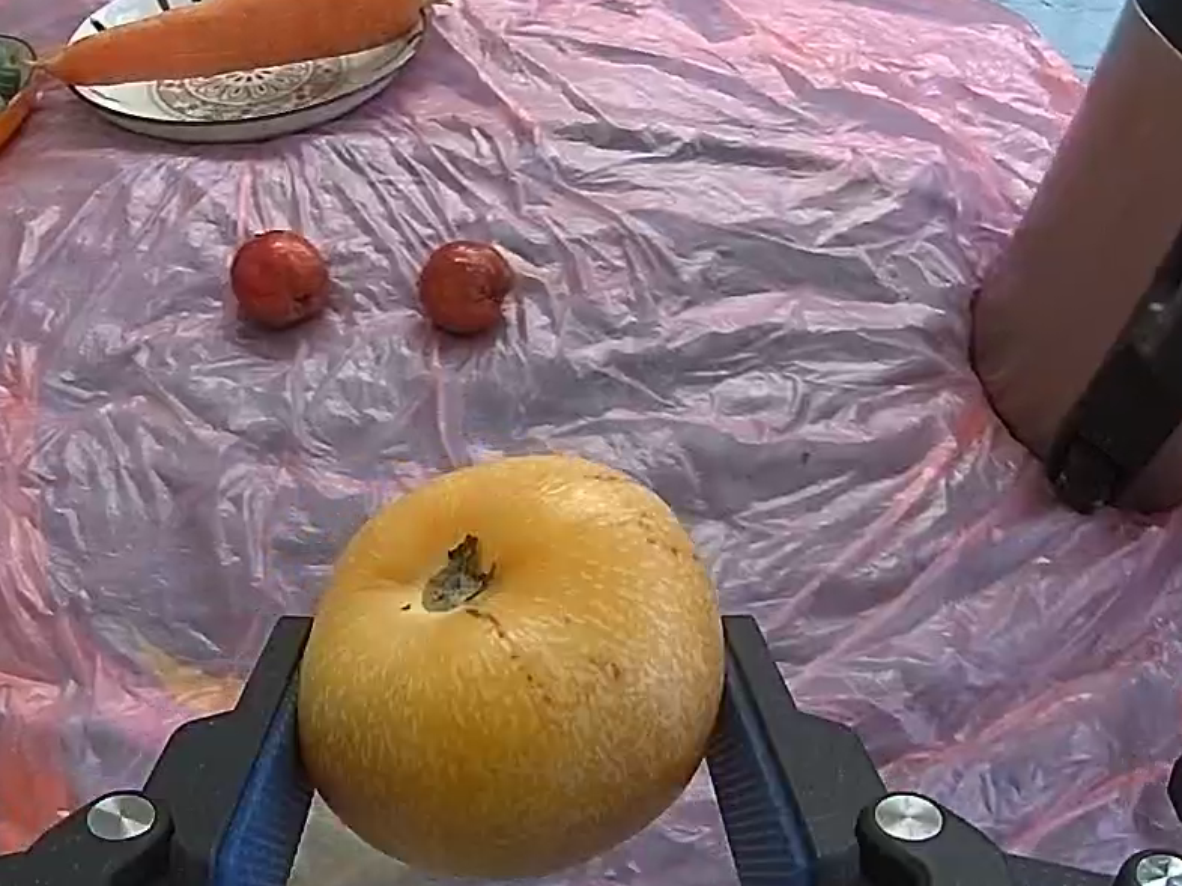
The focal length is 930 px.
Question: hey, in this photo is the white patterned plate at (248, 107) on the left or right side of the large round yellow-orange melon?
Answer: left

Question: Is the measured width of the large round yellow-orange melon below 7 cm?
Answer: yep

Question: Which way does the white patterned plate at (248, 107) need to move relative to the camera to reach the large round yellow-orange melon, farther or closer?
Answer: closer

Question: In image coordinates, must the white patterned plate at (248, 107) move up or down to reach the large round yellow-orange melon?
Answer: down

